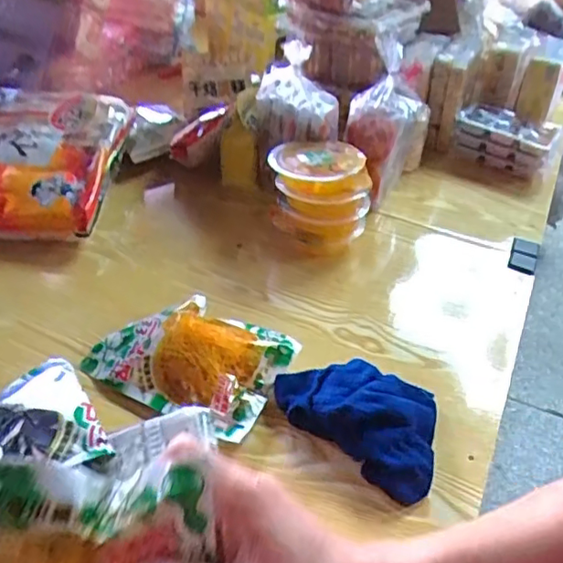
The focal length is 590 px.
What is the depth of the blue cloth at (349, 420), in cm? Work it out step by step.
Opposite edges: (276, 376), (429, 492)
True size ≈ 20.5 cm
Size in pixels = √((429 - 276)² + (492 - 376)²) = 192 px
Distance = focal length · true size / size in pixels = 590 · 20.5 / 192 = 63.0 cm
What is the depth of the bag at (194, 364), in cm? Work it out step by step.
Opposite edges: (95, 343), (257, 419)
True size ≈ 20.9 cm
Size in pixels = √((257 - 95)² + (419 - 343)²) = 179 px
Distance = focal length · true size / size in pixels = 590 · 20.9 / 179 = 68.9 cm
